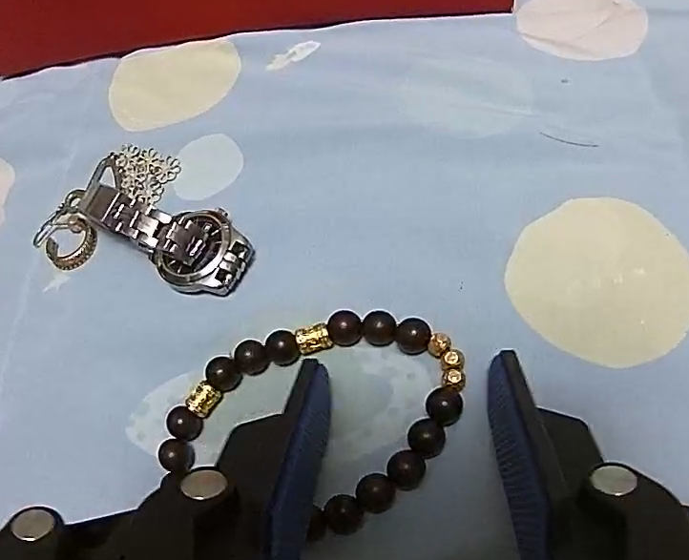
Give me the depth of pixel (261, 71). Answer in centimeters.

roughly 19.6 cm

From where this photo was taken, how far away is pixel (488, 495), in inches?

roughly 4.5 in

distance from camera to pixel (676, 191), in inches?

roughly 5.5 in

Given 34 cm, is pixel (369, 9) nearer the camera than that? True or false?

true

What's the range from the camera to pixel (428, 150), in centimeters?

roughly 16.3 cm

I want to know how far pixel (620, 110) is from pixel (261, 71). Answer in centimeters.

roughly 12.1 cm

